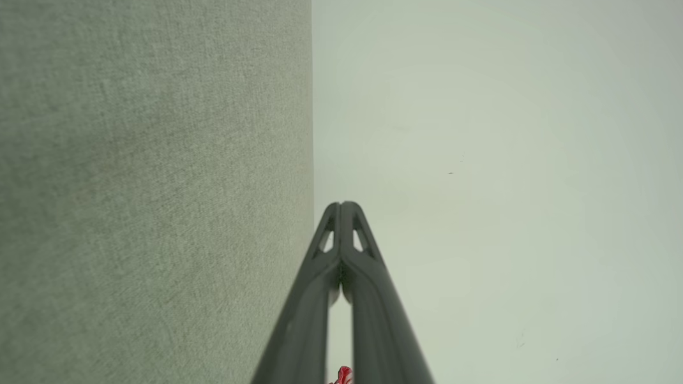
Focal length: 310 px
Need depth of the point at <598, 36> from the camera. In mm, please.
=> 355
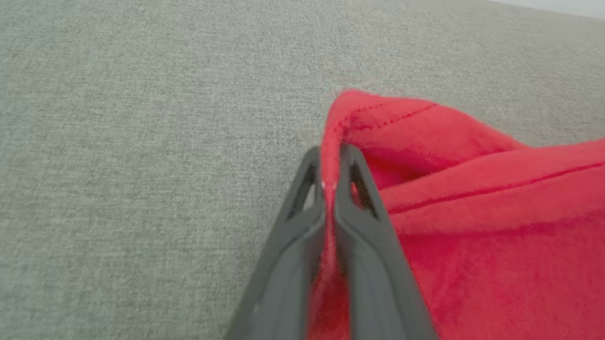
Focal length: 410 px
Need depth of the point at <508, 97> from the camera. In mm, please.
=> 217
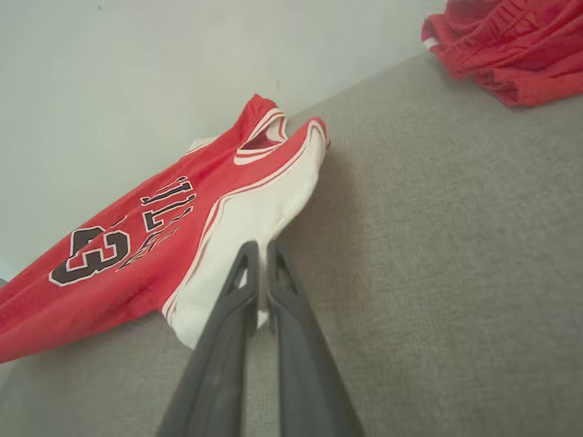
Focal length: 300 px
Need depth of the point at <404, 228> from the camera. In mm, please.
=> 171
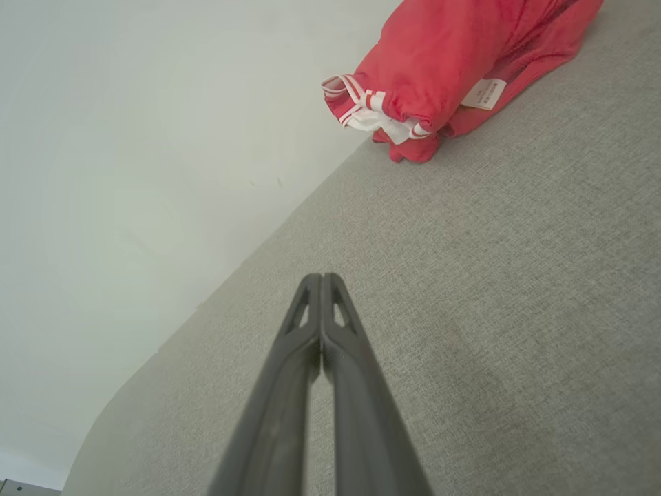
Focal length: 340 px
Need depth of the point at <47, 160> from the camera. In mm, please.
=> 521
